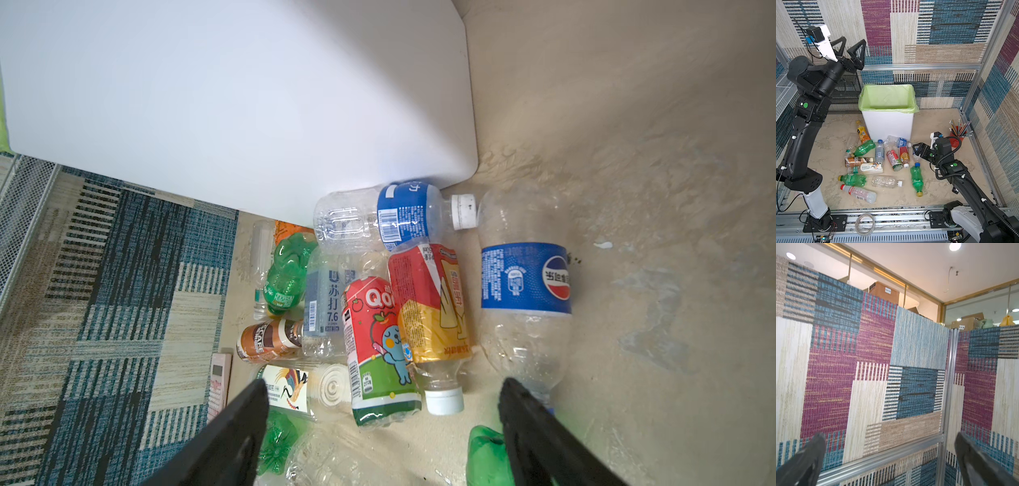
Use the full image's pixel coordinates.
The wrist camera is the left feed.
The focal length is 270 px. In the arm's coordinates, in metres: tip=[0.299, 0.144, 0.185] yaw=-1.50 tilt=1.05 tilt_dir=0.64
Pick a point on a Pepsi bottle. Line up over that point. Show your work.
Pepsi bottle: at (524, 277)
Where the gripper would land: (507, 373)
Error right in the picture ≈ 0.021 m
Error up in the picture ≈ 0.054 m
Picture right, in the arm's axes = (cos(yaw), sin(yaw)) = (cos(-1.50), sin(-1.50)) = (0.071, -0.997)
Picture up, in the arm's axes = (-sin(yaw), cos(yaw)) = (0.997, 0.071)
Move = error right × picture right + error up × picture up = 0.021 × (0.071, -0.997) + 0.054 × (0.997, 0.071) = (0.055, -0.017) m
Goal = tip + move = (0.299, 0.144) + (0.055, -0.017) = (0.354, 0.127) m
Length of the move = √(0.055² + (-0.017)²) = 0.058 m
Lined up before the move (within 0.02 m)? 0.058 ≥ 0.02, so no
